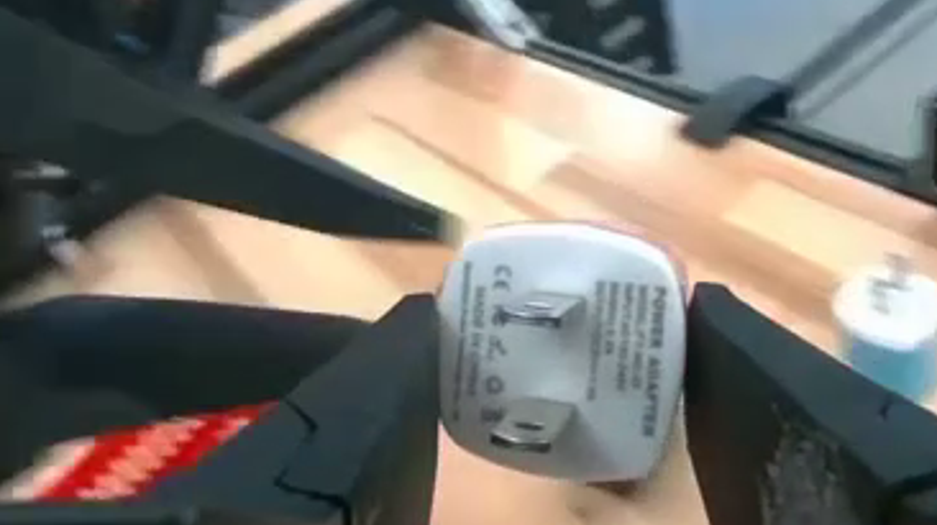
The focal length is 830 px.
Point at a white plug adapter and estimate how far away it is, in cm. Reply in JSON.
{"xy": [559, 347], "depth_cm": 9.5}
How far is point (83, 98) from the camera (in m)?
0.106
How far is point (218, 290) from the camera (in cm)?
46.1
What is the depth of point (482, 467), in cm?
32.0
